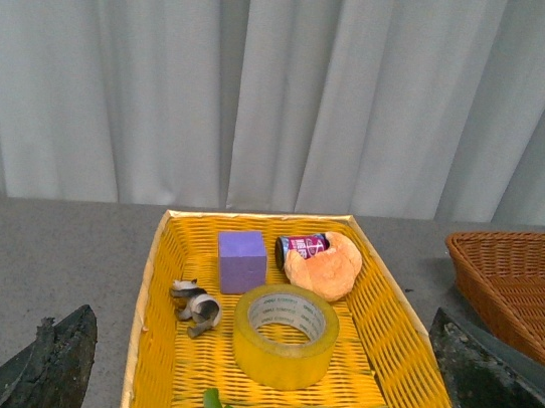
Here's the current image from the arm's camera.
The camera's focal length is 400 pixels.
the tape at pixel (286, 334) lateral side vs the fingertips	Right
hand-cam up/down offset from the gripper's centerline to the tape at pixel (286, 334)	25.8 cm down
the tape at pixel (286, 334) depth (from camera)	47.2 cm
